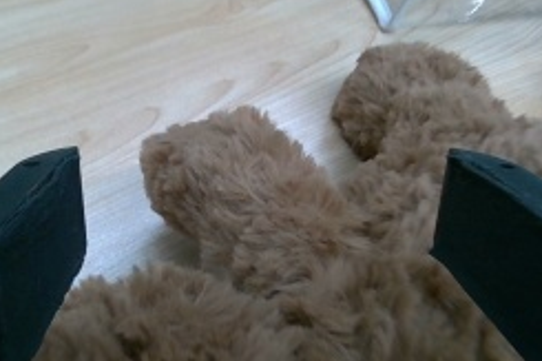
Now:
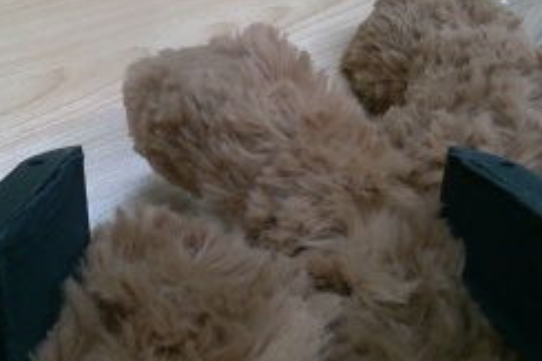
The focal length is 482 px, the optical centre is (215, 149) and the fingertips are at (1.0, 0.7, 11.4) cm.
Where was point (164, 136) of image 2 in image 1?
[172, 200]
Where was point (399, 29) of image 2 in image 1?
[376, 85]
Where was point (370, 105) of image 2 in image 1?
[358, 150]
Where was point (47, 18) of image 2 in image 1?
[71, 85]
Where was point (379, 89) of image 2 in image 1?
[363, 137]
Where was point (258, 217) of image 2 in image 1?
[242, 267]
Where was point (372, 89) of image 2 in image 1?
[358, 137]
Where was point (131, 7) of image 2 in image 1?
[143, 71]
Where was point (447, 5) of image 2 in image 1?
[417, 64]
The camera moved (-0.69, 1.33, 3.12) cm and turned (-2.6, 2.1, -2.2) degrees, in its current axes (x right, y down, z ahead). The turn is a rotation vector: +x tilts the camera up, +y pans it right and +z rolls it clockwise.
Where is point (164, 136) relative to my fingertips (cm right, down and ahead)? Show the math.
Same point in image 1: (172, 200)
Lens distortion: small
With the camera's turn undone = (172, 200) rotated by (2.6, -2.1, 2.2) degrees = (153, 176)
Shift in y = 176 - 136 = 40 px
Pixels from centre = 176 - 149 = 27 px
Depth = (focal length * move down - pixels from centre * move ahead) / shift = (482 * 1.33 - 27 * 3.12) / 40 = (641.06 - 84.24) / 40 = 556.82 / 40 = 13.9 cm
Right of the camera = (x - centre x) * depth / focal length = (164 - 215) * 13.9 / 482 = -1.5 cm
Down from the camera = (y - centre y) * depth / focal length = (136 - 149) * 13.9 / 482 = -0.4 cm
Offset = (right, down, depth) - fingertips = (-1.5, -0.4, 13.9) - (1.0, 0.7, 11.4) = (-2.5, -1.1, 2.5) cm
Between the fingers? no
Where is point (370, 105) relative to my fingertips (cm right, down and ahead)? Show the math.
Same point in image 1: (358, 150)
Lens distortion: small
With the camera's turn undone = (358, 150) rotated by (2.6, -2.1, 2.2) degrees = (339, 133)
Shift in x = 339 - 370 = -31 px
Pixels from centre = 339 - 215 = 124 px
Depth = (focal length * move right - pixels from centre * move ahead) / shift = (482 * (-0.69) - 124 * 3.12) / (-31) = (-332.58 - 386.88) / (-31) = -719.46 / (-31) = 23.2 cm
Right of the camera = (x - centre x) * depth / focal length = (370 - 215) * 23.2 / 482 = 7.5 cm
Down from the camera = (y - centre y) * depth / focal length = (105 - 149) * 23.2 / 482 = -2.1 cm
Offset = (right, down, depth) - fingertips = (7.5, -2.1, 23.2) - (1.0, 0.7, 11.4) = (6.5, -2.8, 11.8) cm
Between the fingers? no
